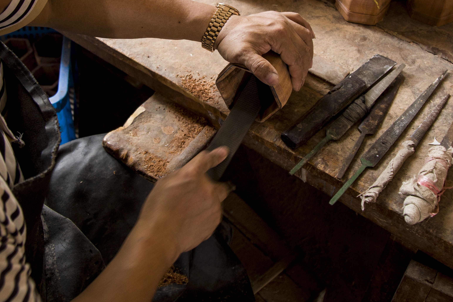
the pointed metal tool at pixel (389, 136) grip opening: 1.7 centimeters
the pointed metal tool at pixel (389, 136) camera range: 75.2 centimeters
